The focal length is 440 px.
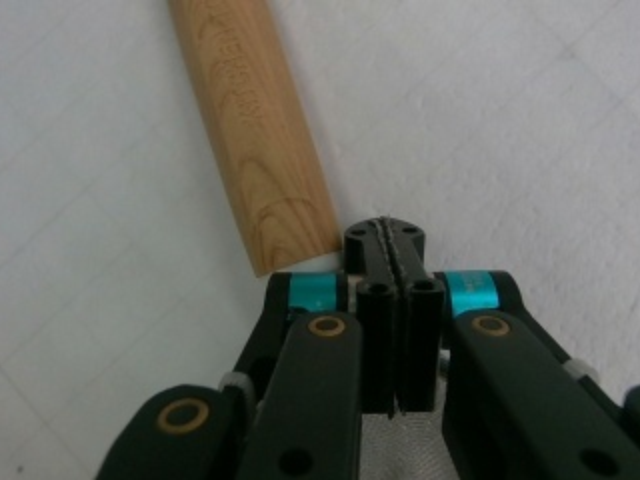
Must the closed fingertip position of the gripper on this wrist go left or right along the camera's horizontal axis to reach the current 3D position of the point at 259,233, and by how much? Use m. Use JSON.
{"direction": "left", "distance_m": 0.027}

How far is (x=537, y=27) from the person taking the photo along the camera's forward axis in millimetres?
110

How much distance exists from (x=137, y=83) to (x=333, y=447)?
108mm

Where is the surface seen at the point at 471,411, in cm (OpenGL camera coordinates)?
(2.3, -2.6, -6.5)

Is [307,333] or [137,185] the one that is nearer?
[307,333]

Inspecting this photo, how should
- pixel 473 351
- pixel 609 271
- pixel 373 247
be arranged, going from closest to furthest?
pixel 473 351, pixel 373 247, pixel 609 271

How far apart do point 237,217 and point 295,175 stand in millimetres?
18

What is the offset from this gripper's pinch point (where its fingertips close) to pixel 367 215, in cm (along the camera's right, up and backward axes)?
(-0.1, 1.3, 0.0)

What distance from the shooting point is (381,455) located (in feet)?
0.36

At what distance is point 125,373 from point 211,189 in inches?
2.08

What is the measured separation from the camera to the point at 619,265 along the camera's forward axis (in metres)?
0.11

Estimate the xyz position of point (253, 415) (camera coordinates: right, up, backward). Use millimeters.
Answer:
(-10, -27, -67)

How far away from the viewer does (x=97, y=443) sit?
114 millimetres

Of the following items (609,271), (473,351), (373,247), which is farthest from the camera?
(609,271)

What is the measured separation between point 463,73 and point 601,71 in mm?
35

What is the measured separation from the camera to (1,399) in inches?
4.59

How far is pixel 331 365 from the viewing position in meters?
0.06

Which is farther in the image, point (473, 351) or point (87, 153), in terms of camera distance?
point (87, 153)

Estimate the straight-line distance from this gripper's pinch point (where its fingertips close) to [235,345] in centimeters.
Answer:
4.0

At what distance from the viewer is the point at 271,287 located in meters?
0.08

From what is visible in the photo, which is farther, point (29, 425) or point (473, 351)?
point (29, 425)

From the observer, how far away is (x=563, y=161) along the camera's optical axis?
0.356 feet

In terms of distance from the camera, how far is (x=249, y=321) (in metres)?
0.11

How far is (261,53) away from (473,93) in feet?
0.18

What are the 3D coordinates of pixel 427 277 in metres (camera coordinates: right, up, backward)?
(0.019, -0.007, -0.077)

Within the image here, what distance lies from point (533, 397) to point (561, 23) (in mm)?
101

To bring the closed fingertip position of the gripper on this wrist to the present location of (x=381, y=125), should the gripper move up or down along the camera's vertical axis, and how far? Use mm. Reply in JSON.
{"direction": "up", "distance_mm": 36}
